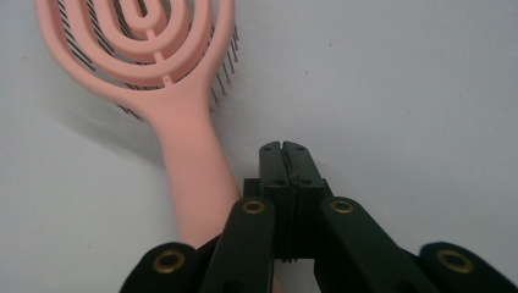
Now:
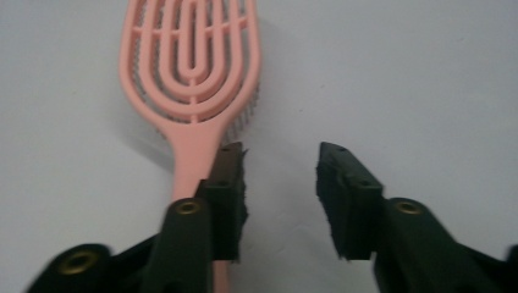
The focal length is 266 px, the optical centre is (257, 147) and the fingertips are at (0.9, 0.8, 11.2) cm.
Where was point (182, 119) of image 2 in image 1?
[149, 85]
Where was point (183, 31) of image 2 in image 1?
out of view
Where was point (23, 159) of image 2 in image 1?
out of view
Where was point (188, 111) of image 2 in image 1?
[156, 72]
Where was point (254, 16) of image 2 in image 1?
out of view
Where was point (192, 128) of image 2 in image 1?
[168, 92]
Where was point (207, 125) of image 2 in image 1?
[186, 83]
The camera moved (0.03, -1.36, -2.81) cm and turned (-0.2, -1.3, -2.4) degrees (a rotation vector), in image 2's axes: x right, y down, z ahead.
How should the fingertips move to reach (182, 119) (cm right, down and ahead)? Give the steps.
Same point in image 1: (149, 85)
Lens distortion: small
Without the rotation = (149, 85) rotated by (0.2, 1.3, 2.4) degrees = (159, 80)
Parallax in y = 80 - 119 = -39 px
Pixels from centre = 80 - 147 = -67 px
Depth = (focal length * move down - pixels from centre * move ahead) / parallax = (266 * (-1.36) - (-67) * (-2.81)) / (-39) = (-361.76 - 188.27) / (-39) = -550.03 / (-39) = 14.1 cm
Right of the camera = (x - centre x) * depth / focal length = (182 - 257) * 14.1 / 266 = -4.0 cm
Down from the camera = (y - centre y) * depth / focal length = (119 - 147) * 14.1 / 266 = -1.5 cm
From the fingertips = (right, down, depth) - fingertips = (-4.0, -1.5, 14.1) - (0.9, 0.8, 11.2) = (-4.9, -2.3, 2.9) cm
Between the fingers? no
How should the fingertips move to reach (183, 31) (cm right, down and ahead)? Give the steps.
Same point in image 1: out of view, so can't triangulate
Estimated depth ≈ 14.1 cm
Right of the camera = (x - centre x) * depth / focal length = (183 - 257) * 14.1 / 266 = -3.9 cm
Down from the camera = (y - centre y) * depth / focal length = (31 - 147) * 14.1 / 266 = -6.1 cm
From the fingertips = (right, down, depth) - fingertips = (-3.9, -6.1, 14.1) - (0.9, 0.8, 11.2) = (-4.8, -6.9, 2.9) cm
Between the fingers? no
